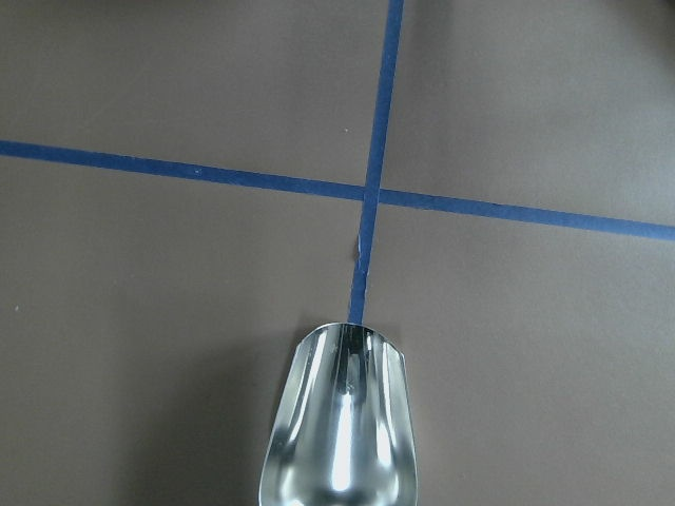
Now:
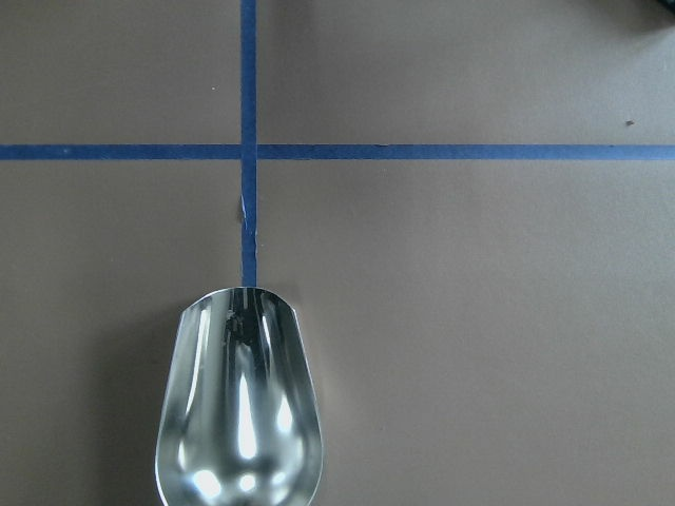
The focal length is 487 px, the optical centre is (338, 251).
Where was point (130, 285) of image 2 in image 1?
[242, 308]
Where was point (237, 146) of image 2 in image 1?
[361, 187]
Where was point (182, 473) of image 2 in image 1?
[279, 500]
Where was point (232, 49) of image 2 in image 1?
[369, 94]
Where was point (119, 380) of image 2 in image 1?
[219, 398]
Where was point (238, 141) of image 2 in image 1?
[363, 183]
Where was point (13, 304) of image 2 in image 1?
[127, 312]
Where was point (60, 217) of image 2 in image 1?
[184, 235]
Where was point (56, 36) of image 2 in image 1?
[202, 59]
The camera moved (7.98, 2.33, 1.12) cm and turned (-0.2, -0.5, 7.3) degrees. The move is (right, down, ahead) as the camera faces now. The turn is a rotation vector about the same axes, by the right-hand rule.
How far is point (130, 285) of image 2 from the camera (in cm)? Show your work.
In image 1: (242, 308)
Lens distortion: small
Without the rotation = (242, 308) rotated by (0.2, 0.5, -7.3) degrees = (254, 318)
Shift in x = 254 - 130 = 124 px
Pixels from centre = 254 - 338 = -84 px
Depth = (focal length × move right - pixels from centre × move ahead) / shift = (487 × 7.98 - (-84) × 1.12) / 124 = (3886.26 - (-94.08)) / 124 = 3980.34 / 124 = 32.1 cm
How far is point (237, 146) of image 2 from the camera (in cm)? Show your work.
In image 1: (361, 187)
Lens distortion: small
Without the rotation = (361, 187) rotated by (0.2, 0.5, -7.3) degrees = (357, 183)
Shift in x = 357 - 237 = 120 px
Pixels from centre = 357 - 338 = 19 px
Depth = (focal length × move right - pixels from centre × move ahead) / shift = (487 × 7.98 - 19 × 1.12) / 120 = (3886.26 - 21.28) / 120 = 3864.98 / 120 = 32.2 cm
